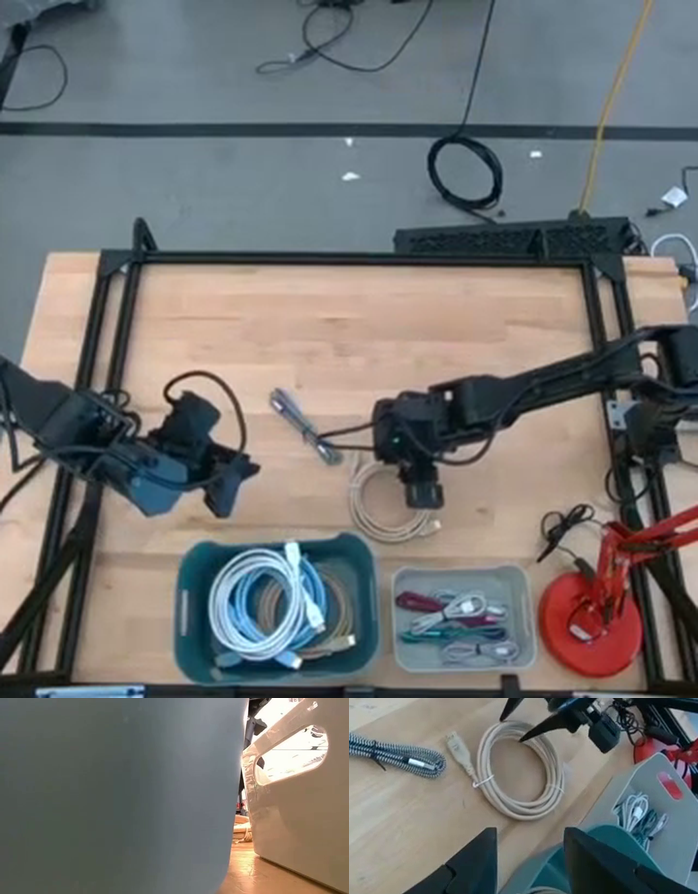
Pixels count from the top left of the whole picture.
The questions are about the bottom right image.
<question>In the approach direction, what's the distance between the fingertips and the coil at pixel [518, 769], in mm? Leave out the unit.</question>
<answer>285</answer>
